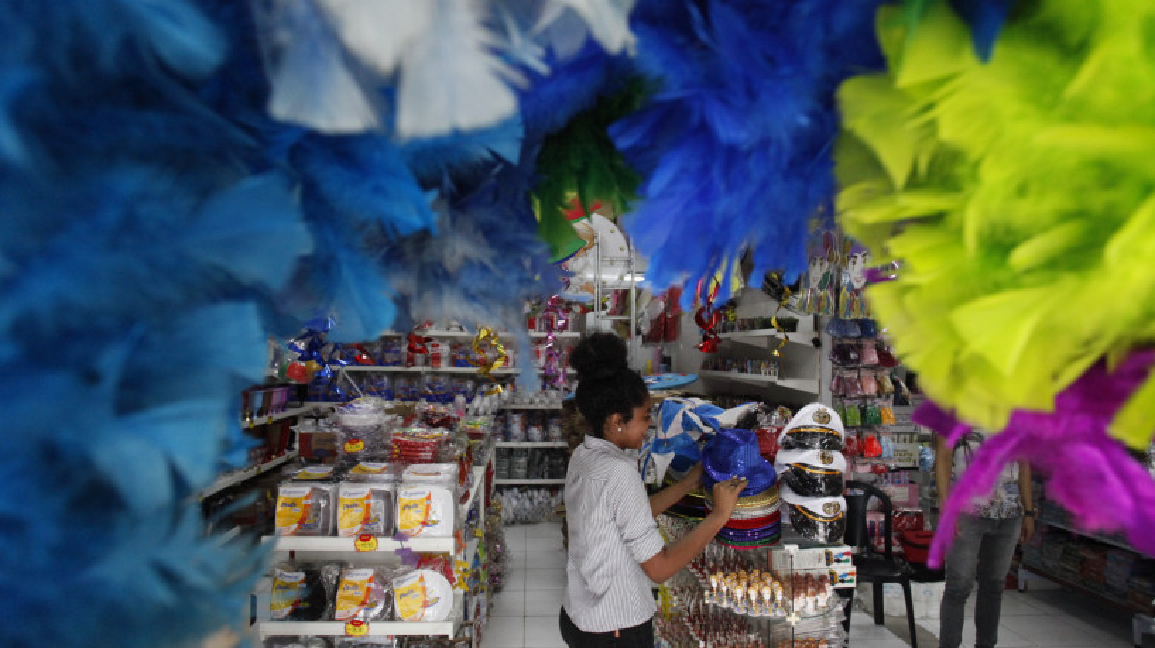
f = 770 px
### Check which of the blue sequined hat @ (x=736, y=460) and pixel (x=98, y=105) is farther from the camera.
The blue sequined hat @ (x=736, y=460).

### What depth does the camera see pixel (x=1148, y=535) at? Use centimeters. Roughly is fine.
84 cm.

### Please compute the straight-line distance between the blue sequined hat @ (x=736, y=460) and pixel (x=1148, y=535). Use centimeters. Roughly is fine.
154 cm.

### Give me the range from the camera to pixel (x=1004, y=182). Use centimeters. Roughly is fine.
86 cm.

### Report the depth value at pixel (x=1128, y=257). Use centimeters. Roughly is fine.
81 cm.

